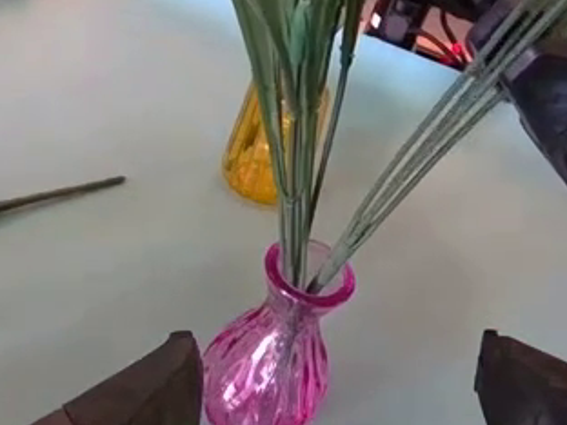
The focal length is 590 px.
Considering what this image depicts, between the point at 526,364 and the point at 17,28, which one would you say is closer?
the point at 526,364

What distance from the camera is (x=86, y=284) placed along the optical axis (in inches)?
13.30

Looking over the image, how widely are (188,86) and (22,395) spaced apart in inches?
12.90

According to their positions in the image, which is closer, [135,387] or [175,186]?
[135,387]

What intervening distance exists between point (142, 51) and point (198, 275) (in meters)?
0.278

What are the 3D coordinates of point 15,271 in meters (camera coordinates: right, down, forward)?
(-0.151, 0.034, 0.331)

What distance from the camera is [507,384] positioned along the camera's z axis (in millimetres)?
92

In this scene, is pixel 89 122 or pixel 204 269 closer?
pixel 204 269

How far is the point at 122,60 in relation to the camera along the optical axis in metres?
0.535

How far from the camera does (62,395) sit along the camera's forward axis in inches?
11.09

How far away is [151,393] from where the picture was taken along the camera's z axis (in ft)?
0.255

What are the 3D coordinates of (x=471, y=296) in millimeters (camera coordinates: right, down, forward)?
(137, 62, 423)

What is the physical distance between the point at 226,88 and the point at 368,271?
0.234m

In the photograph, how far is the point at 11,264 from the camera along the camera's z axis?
33.5 centimetres

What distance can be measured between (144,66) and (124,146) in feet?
0.408

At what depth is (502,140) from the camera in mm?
624

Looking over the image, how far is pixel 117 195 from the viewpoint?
40.2 cm

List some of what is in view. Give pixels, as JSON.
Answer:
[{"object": "pink vase", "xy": [277, 356]}, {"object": "stems", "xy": [435, 140]}]
